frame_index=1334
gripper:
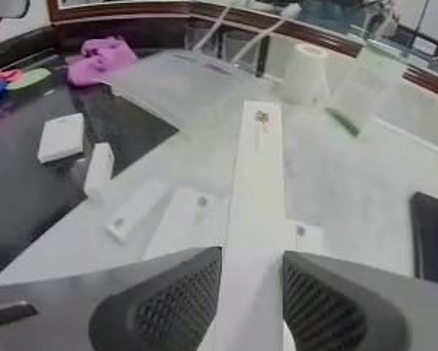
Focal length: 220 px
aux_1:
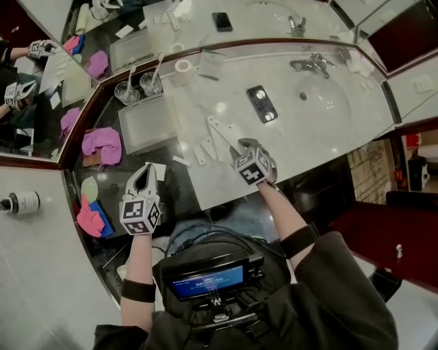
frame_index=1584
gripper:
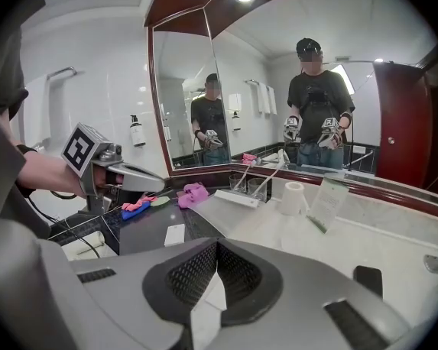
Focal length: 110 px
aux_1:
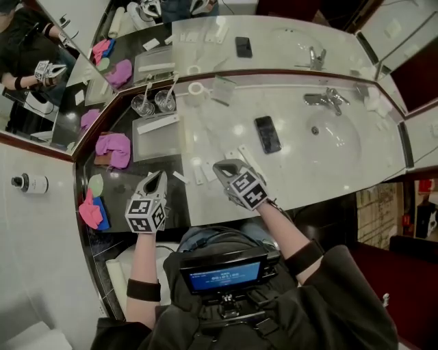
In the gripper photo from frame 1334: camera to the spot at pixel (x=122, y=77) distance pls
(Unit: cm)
The spot at pixel (x=122, y=77) lies at roughly 33.1 cm from the camera.
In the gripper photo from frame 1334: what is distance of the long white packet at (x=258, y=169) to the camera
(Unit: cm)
The long white packet at (x=258, y=169) has a depth from the camera of 12.9 cm.
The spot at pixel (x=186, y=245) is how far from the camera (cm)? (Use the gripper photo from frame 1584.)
The camera is separated from the spot at pixel (x=186, y=245) by 8.7 cm.
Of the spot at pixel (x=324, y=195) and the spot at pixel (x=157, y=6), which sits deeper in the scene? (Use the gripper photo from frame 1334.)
Between the spot at pixel (x=157, y=6) and the spot at pixel (x=324, y=195), the one that lies farther from the camera is the spot at pixel (x=157, y=6).
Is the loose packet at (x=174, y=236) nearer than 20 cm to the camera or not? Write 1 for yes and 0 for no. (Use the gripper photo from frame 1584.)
0
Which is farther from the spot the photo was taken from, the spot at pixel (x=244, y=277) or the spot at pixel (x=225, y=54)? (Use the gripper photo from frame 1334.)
Between the spot at pixel (x=244, y=277) and the spot at pixel (x=225, y=54), the one lying at greater depth is the spot at pixel (x=225, y=54).
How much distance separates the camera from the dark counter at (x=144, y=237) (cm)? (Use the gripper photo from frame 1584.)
The estimated depth of the dark counter at (x=144, y=237) from the camera is 34.3 cm.
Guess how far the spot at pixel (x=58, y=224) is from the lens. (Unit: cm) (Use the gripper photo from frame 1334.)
Relative to the camera, the spot at pixel (x=58, y=224) sits at a depth of 22.0 cm.
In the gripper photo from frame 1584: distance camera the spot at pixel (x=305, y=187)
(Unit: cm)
The range from the camera to the spot at pixel (x=305, y=187) is 34.5 cm.
